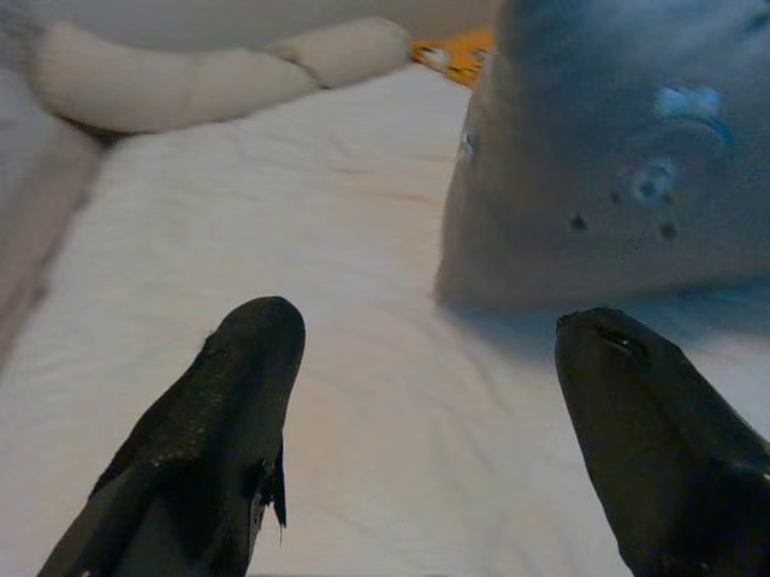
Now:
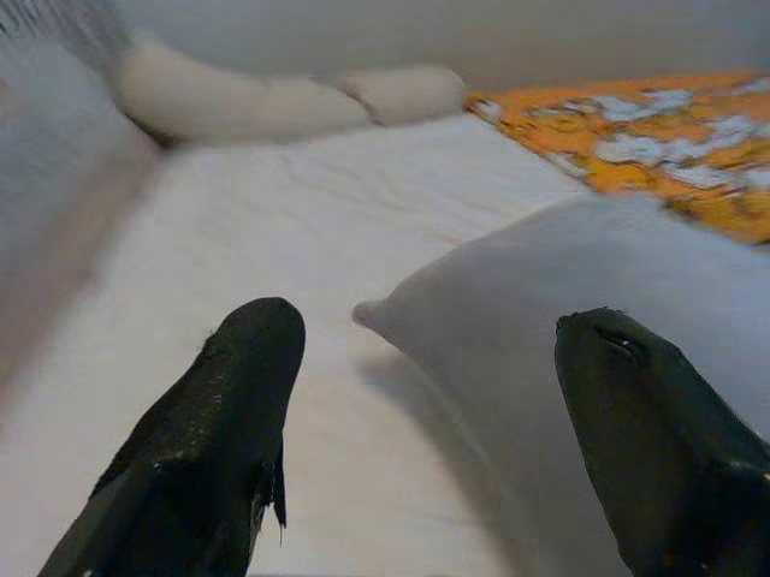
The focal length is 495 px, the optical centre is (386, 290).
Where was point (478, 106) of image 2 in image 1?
[423, 55]
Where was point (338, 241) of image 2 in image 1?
[297, 215]
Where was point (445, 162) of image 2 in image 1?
[397, 118]
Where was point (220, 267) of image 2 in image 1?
[179, 261]
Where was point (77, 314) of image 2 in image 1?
[35, 332]
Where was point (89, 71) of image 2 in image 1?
[1, 70]
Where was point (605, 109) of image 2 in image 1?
hidden
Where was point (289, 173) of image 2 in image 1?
[237, 152]
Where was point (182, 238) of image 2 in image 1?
[135, 236]
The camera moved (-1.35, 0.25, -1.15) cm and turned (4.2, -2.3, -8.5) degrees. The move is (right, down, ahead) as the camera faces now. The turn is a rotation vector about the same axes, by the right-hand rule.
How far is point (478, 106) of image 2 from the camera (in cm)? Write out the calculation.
Same point in image 1: (423, 55)
Lens distortion: small
Without the rotation = (423, 55) rotated by (-4.2, 2.3, 8.5) degrees = (472, 106)
Parallax in x = 472 - 478 = -6 px, too small to triangulate
Depth by eye ≈ 106.9 cm
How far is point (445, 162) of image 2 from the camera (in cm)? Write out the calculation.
Same point in image 1: (397, 118)
Lens distortion: small
Without the rotation = (397, 118) rotated by (-4.2, 2.3, 8.5) degrees = (439, 162)
Parallax in x = 439 - 445 = -6 px, too small to triangulate
Depth by eye ≈ 84.5 cm
